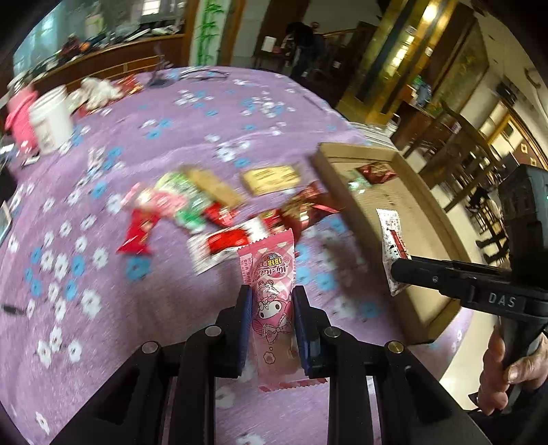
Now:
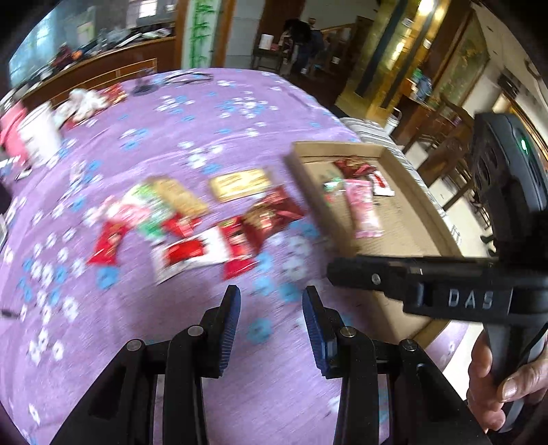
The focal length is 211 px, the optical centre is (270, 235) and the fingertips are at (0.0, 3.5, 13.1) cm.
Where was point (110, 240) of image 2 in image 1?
[143, 228]
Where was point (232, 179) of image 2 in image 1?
[266, 173]
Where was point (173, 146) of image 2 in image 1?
[200, 139]
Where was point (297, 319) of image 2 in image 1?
[335, 306]
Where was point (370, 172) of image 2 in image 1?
[385, 175]
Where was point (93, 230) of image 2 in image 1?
[119, 217]
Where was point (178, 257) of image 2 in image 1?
[221, 246]
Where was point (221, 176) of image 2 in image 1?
[254, 170]
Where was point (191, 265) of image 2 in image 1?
[234, 254]
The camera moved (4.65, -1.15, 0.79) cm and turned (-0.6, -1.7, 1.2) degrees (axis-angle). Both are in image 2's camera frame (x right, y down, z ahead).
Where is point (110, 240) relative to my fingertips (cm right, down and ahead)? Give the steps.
Same point in image 1: (143, 228)
Lens distortion: too large to triangulate
Estimated depth ≈ 16.5 cm
Right of the camera ≈ -15.9 cm
Down from the camera ≈ 0.5 cm
From the fingertips = (right, down, depth) − fingertips = (-15.9, 0.5, 16.5) − (0.0, 3.5, 13.1) = (-15.9, -3.0, 3.4) cm
Would the fingertips close on that exact spot? no
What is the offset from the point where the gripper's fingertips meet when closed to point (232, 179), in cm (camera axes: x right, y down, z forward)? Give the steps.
Same point in image 1: (266, 173)
Lens distortion: small
With the camera's turn undone = (266, 173) rotated by (0.6, 1.7, -1.2) degrees = (271, 171)
Shift in x = 271 − 232 = 39 px
Pixels from centre = 271 − 270 = 1 px
Depth = (focal length × move right − pixels from centre × move ahead) / shift = (211 × 4.65 − 1 × 0.79) / 39 = (981.15 − 0.79) / 39 = 980.36 / 39 = 25.1 cm
Right of the camera ≈ -4.7 cm
Down from the camera ≈ -7.0 cm
From the fingertips = (right, down, depth) − fingertips = (-4.7, -7.0, 25.1) − (0.0, 3.5, 13.1) = (-4.7, -10.5, 12.0) cm
Would the fingertips close on that exact spot? no
